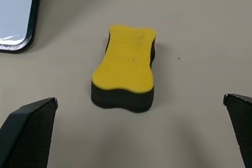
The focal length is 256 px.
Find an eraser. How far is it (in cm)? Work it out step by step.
Pixel: (124, 60)
Opposite edges: (99, 65), (151, 71)
Apparent size = √((151 − 99)² + (71 − 65)²) = 52 px
Physical size ≈ 3.5 cm
Depth = focal length × physical size ÷ apparent size = 256 × 3.5 ÷ 52 = 17.2 cm
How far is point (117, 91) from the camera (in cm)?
16.1
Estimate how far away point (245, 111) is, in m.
0.088
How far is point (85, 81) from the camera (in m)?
0.185
